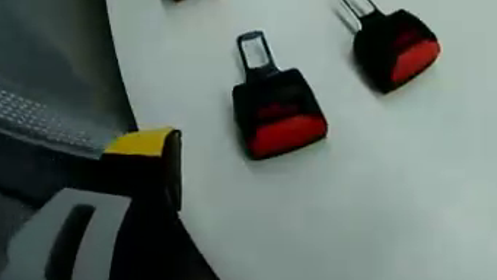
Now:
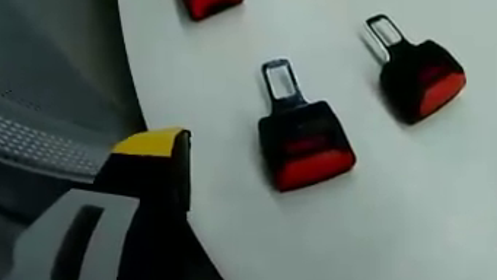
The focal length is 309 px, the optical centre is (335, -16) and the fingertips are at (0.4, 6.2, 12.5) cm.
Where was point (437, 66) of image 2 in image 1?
[410, 34]
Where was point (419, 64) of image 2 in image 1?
[391, 34]
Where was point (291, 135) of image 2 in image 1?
[264, 101]
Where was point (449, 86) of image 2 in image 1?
[423, 55]
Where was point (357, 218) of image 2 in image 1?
[332, 187]
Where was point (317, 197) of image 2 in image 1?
[290, 164]
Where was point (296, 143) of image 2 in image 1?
[267, 108]
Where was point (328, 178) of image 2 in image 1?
[302, 146]
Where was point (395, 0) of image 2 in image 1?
out of view
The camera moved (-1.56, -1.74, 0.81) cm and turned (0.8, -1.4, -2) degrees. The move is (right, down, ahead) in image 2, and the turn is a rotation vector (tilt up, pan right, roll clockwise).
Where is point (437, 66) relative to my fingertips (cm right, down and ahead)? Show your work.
In image 1: (410, 34)
Lens distortion: too large to triangulate
Depth by eye ≈ 19.5 cm
Right of the camera ≈ 6.9 cm
Down from the camera ≈ 5.5 cm
Offset = (right, down, depth) − fingertips = (6.9, 5.5, 19.5) − (0.4, 6.2, 12.5) = (6.5, -0.7, 7.0) cm
Would the fingertips close on that exact spot? no
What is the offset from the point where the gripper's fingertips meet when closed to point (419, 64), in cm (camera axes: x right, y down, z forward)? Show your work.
In image 1: (391, 34)
Lens distortion: too large to triangulate
Depth by eye ≈ 19.7 cm
Right of the camera ≈ 5.6 cm
Down from the camera ≈ 5.4 cm
Offset = (right, down, depth) − fingertips = (5.6, 5.4, 19.7) − (0.4, 6.2, 12.5) = (5.2, -0.8, 7.2) cm
Would the fingertips close on that exact spot? no
